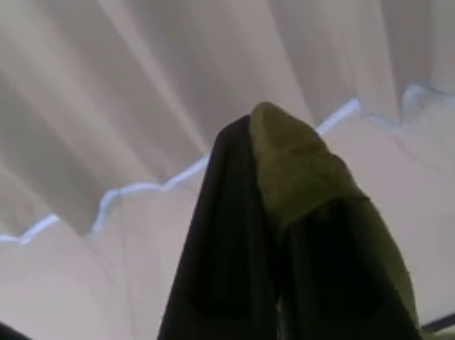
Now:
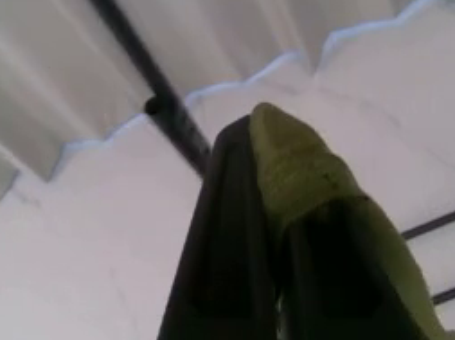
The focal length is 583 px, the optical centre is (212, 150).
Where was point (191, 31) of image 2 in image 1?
[103, 139]
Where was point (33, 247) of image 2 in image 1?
out of view
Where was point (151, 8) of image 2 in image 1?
[58, 118]
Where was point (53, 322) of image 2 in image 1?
out of view
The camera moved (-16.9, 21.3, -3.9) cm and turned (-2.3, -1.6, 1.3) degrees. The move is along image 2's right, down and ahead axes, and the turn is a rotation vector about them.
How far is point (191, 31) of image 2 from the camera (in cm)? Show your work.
Same point in image 1: (103, 139)
Lens distortion: small
With the camera's turn undone = (103, 139) rotated by (2.3, 1.6, -1.3) degrees = (119, 118)
Shift in y = 118 - 31 = 87 px
Pixels from centre = 118 - 150 = -32 px
Depth = (focal length * move down - pixels from centre * move ahead) / shift = (583 * 21.3 - (-32) * (-3.9)) / 87 = (12417.9 - 124.8) / 87 = 12293.1 / 87 = 141.3 cm
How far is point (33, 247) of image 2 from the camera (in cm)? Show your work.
Same point in image 1: out of view, so can't triangulate
Depth ≈ 152.9 cm
